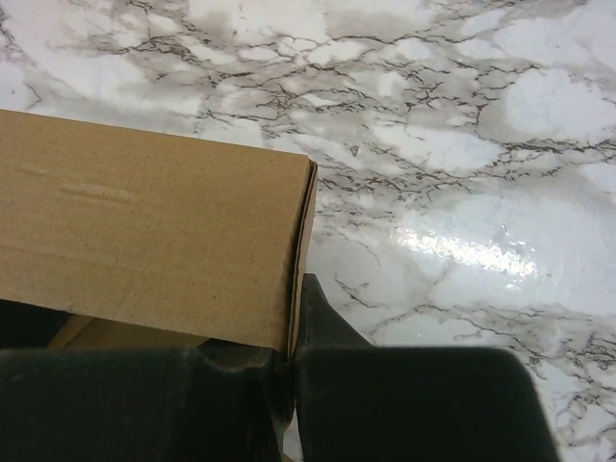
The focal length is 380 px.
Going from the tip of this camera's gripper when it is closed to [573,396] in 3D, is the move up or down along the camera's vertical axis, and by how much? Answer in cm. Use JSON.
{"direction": "down", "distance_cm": 7.2}

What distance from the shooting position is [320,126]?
23.1 centimetres

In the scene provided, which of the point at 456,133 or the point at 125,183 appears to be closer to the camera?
the point at 125,183

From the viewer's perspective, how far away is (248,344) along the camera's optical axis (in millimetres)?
81

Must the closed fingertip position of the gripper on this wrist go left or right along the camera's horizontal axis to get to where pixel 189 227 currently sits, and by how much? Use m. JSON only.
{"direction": "left", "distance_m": 0.023}

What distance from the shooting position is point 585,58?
0.221 metres

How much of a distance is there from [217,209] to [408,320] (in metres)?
0.158

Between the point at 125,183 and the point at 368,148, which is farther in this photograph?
the point at 368,148

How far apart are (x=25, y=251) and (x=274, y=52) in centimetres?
19.5

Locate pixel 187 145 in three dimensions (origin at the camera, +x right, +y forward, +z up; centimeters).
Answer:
(-3.5, 10.7, 2.5)

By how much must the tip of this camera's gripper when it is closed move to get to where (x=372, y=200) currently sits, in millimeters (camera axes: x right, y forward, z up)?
(43, 76, 39)

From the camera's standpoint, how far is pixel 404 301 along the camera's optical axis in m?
0.220

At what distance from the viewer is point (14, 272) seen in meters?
0.084

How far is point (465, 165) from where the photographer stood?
0.223 m

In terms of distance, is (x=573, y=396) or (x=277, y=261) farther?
(x=573, y=396)

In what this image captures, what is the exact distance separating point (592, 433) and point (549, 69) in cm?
21.0

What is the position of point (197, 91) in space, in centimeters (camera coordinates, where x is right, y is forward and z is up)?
(-7.1, 23.8, 8.9)

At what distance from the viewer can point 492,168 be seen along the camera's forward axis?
22.1 cm

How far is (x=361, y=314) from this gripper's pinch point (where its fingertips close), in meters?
0.085

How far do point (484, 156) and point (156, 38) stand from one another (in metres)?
0.219

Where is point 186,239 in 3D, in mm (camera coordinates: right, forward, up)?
(-30, 90, -1)

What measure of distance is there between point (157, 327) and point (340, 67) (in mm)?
203

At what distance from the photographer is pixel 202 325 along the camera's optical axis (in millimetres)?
79

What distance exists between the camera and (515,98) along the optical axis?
0.731ft

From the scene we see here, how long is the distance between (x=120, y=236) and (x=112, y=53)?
0.694 ft
